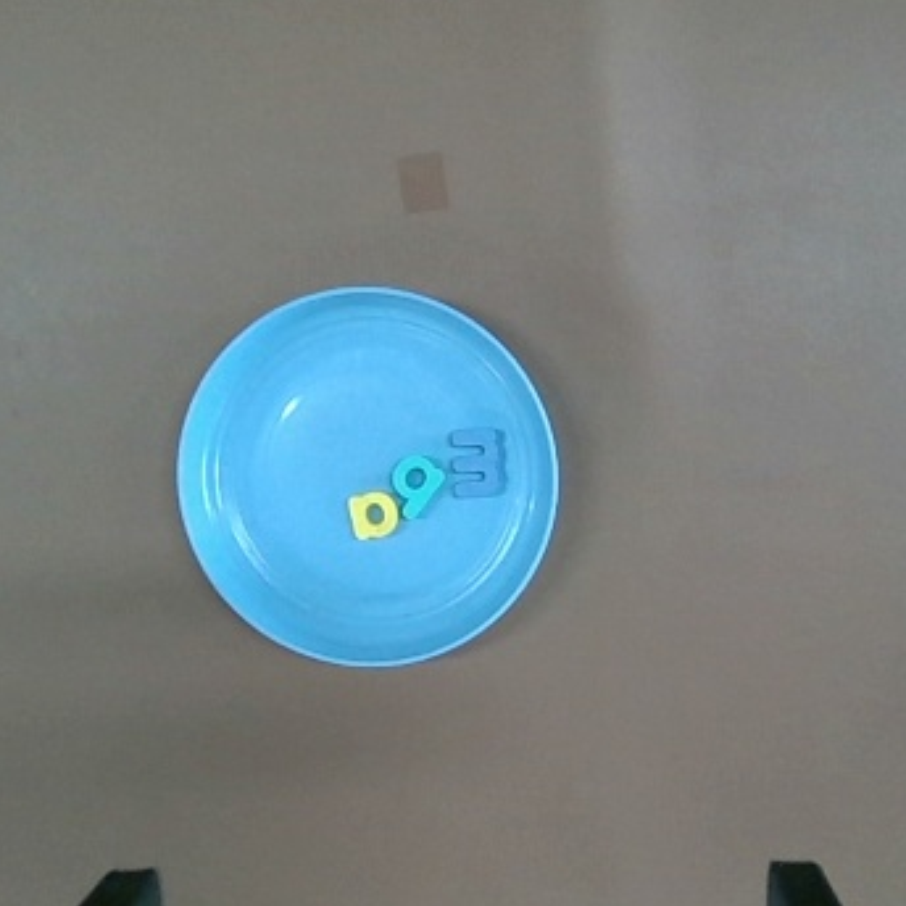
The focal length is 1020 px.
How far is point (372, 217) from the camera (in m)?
0.538
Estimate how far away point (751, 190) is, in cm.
53.5
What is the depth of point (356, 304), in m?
0.527
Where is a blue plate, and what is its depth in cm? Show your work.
Location: (277, 570)
Edges: (232, 341), (504, 613)
Size in pixels = √((504 − 232)² + (613 − 341)²) = 385 px
Physical size ≈ 19.8 cm
Distance from the camera = focal length × physical size ÷ size in pixels = 1020 × 19.8 ÷ 385 = 52.5 cm
